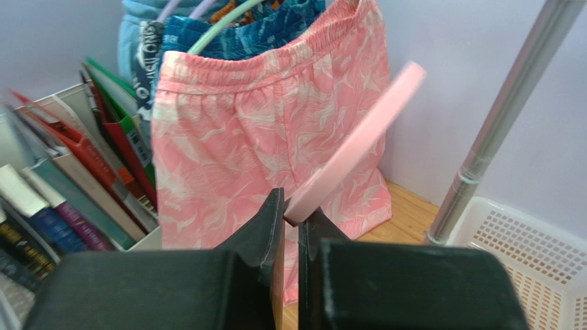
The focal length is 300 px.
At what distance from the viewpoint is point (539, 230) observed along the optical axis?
55.0cm

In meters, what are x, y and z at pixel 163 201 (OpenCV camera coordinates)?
(-0.155, 0.046, 0.362)

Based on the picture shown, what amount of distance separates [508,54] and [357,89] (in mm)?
233

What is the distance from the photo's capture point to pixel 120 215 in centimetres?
48.5

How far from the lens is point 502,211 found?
0.577 meters

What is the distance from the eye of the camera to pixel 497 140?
24.8 cm

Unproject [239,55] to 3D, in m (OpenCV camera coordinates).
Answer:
(-0.072, -0.156, 0.423)

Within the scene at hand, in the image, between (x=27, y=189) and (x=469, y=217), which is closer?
(x=27, y=189)

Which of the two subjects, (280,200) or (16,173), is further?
(16,173)

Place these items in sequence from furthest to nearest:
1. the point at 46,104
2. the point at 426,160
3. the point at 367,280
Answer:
the point at 426,160 > the point at 46,104 > the point at 367,280

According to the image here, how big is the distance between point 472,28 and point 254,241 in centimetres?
54.0

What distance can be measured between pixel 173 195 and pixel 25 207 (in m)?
0.268

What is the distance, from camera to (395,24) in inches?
21.34

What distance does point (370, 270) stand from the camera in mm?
33

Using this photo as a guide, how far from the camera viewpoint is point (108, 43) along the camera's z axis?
0.565 metres

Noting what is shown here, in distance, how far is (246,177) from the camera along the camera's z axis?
0.455 m

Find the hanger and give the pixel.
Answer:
[358, 140]

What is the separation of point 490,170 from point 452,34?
0.272 metres
